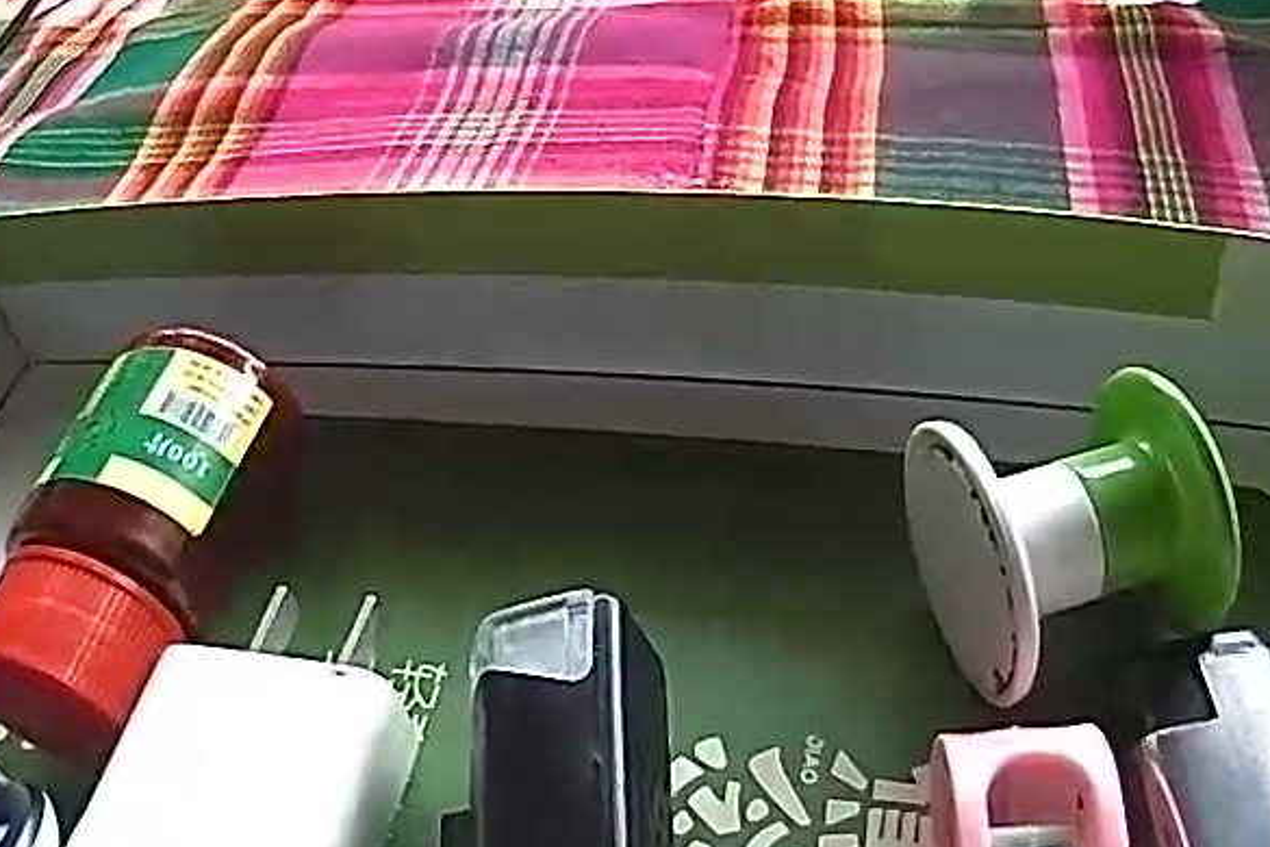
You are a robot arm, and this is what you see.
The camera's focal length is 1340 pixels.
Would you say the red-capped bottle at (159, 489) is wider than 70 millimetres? No
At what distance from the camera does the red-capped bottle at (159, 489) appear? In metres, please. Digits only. 0.167
